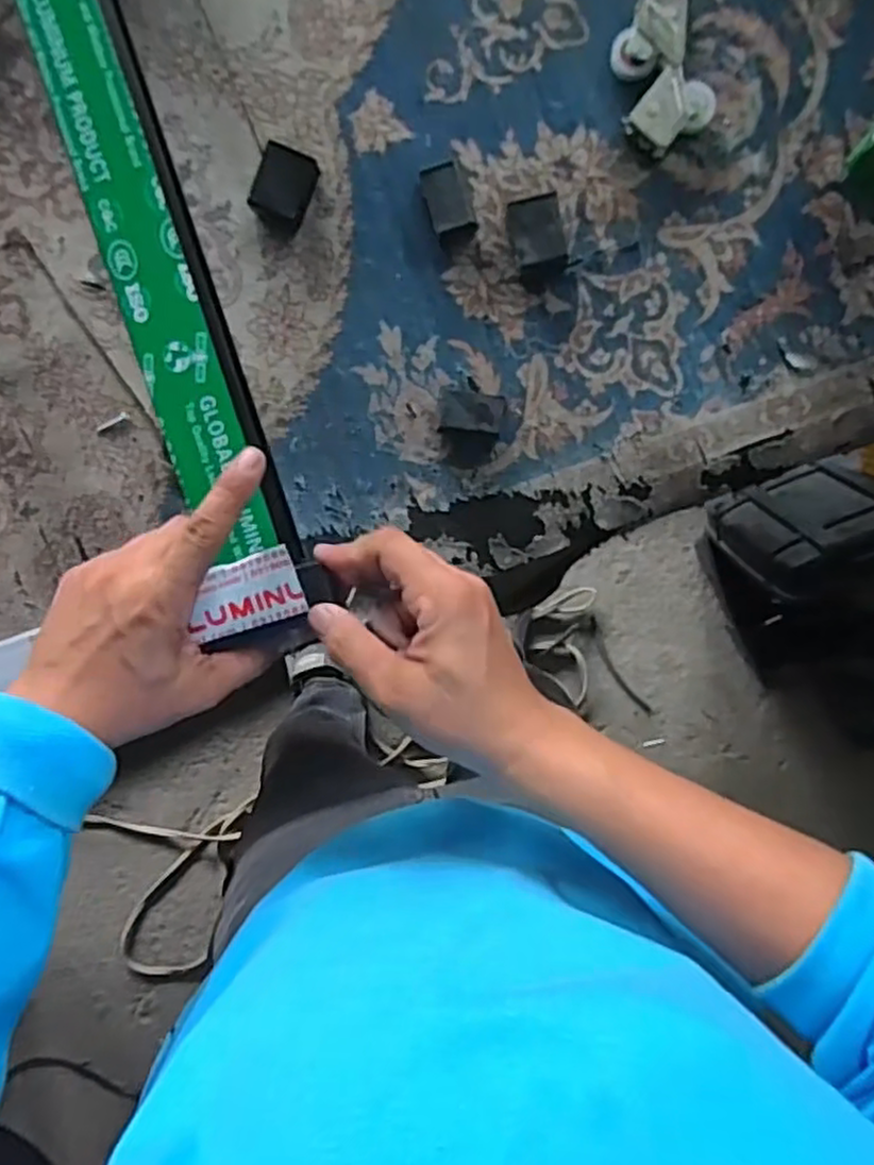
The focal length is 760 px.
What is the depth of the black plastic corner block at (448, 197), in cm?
49.3
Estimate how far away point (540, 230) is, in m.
0.48
